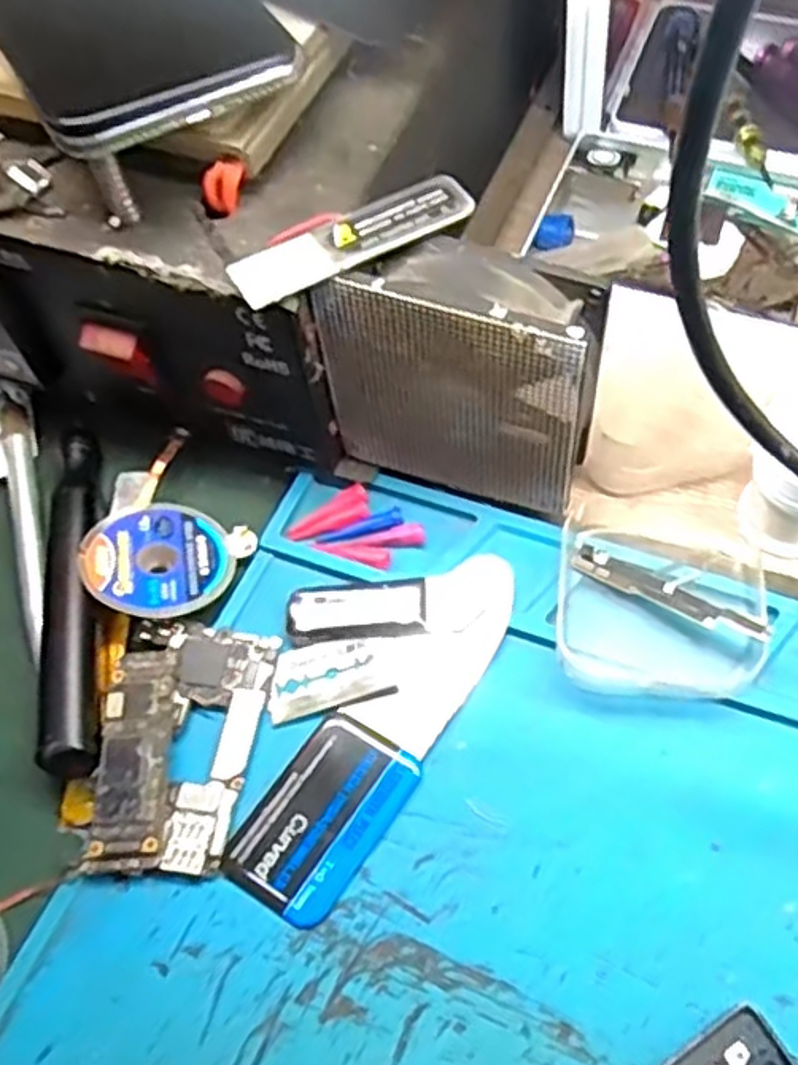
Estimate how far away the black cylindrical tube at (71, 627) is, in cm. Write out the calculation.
Edges: (69, 433), (67, 781)
True size ~ 11.1 cm
Size in pixels = sqrt((69 - 67)**2 + (781 - 433)**2) = 348 px
Focal length ~ 910 px
Depth = focal length * true size / size in pixels = 910 * 11.1 / 348 = 29.0 cm
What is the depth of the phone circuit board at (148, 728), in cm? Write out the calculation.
Edges: (200, 625), (157, 871)
True size ~ 7.4 cm
Size in pixels = sqrt((200 - 157)**2 + (871 - 625)**2) = 250 px
Depth = focal length * true size / size in pixels = 910 * 7.4 / 250 = 26.9 cm
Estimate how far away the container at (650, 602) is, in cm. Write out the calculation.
Edges: (553, 623), (772, 623)
True size ~ 6.8 cm
Size in pixels = 772 - 553 = 219 px
Depth = focal length * true size / size in pixels = 910 * 6.8 / 219 = 28.3 cm
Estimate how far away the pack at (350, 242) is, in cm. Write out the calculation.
Edges: (237, 292), (467, 191)
True size ~ 7.0 cm
Size in pixels = sqrt((467 - 237)**2 + (292 - 191)**2) = 251 px
Depth = focal length * true size / size in pixels = 910 * 7.0 / 251 = 25.4 cm
